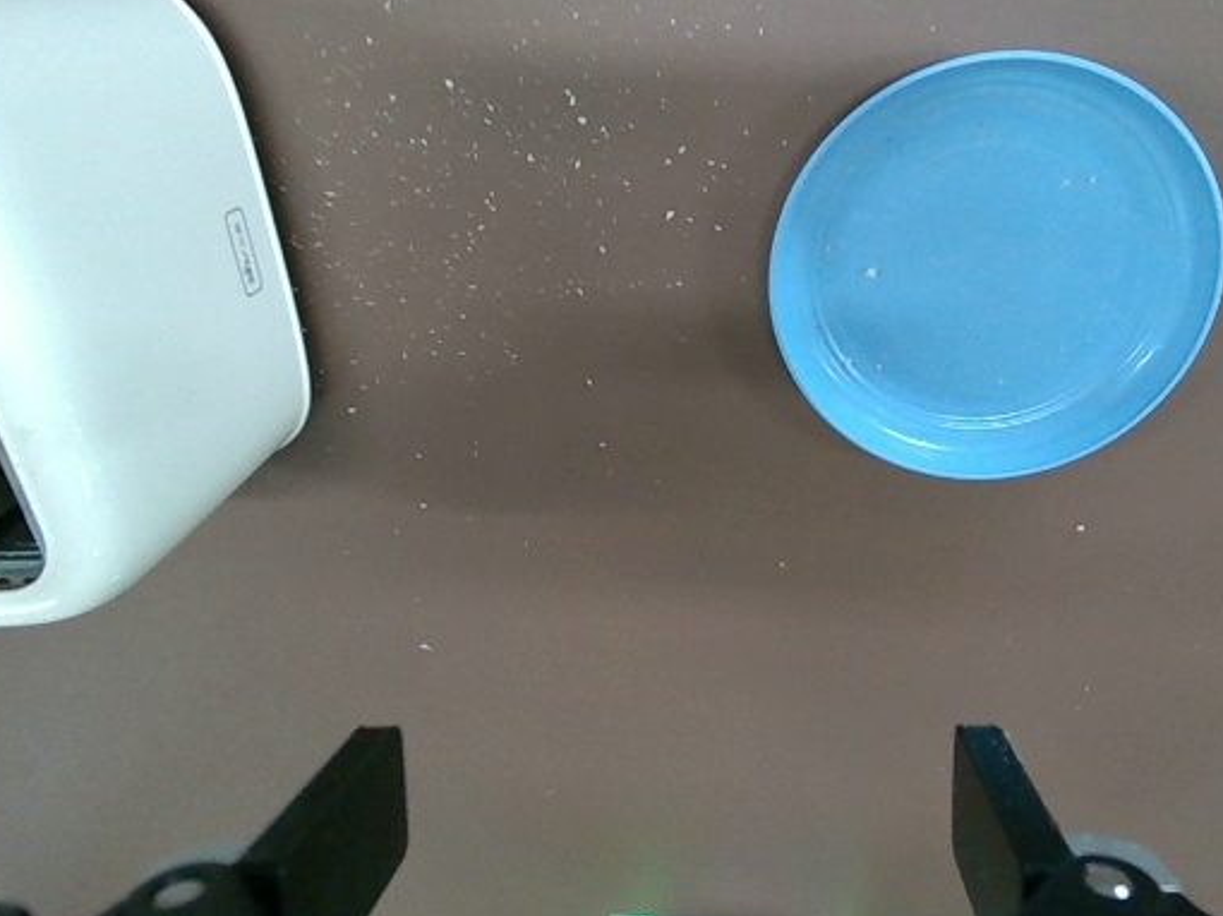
How far are the toaster @ column 113, row 291 and the blue plate @ column 998, row 264 from each other?
A. 10 cm
B. 18 cm
C. 35 cm
C

Tell me how far into the scene the toaster @ column 113, row 291 sits, measured from the camera.
A. 17 cm
B. 32 cm
B

Before the grasp: does the blue plate @ column 998, row 264 fit within a 12 cm grip aperture?
A. Yes
B. No
B

What depth does the camera see the blue plate @ column 998, row 264 at?
A. 21 cm
B. 42 cm
B

